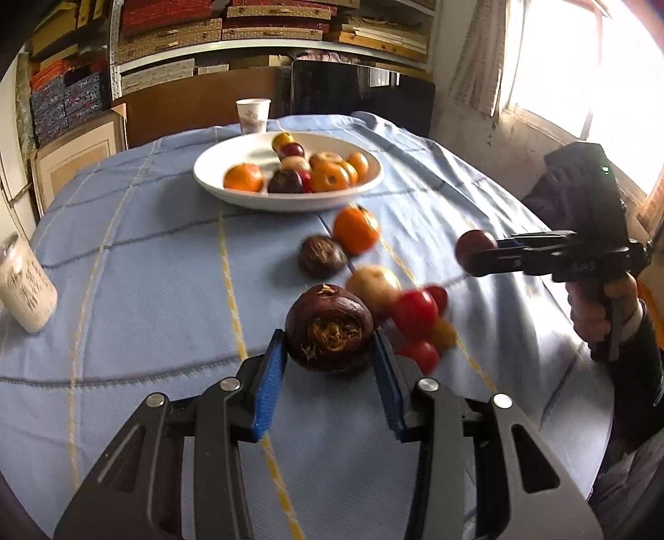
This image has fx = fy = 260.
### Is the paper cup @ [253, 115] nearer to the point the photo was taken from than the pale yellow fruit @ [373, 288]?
No

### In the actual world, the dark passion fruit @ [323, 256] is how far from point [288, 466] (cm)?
15.4 centimeters

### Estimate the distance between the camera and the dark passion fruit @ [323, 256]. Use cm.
20.5 centimeters

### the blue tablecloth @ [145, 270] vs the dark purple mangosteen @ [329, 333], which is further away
The blue tablecloth

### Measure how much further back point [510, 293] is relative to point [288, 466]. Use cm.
10.6 centimeters

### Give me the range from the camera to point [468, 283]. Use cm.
23.2 centimeters

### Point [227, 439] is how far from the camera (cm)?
5.1 centimeters

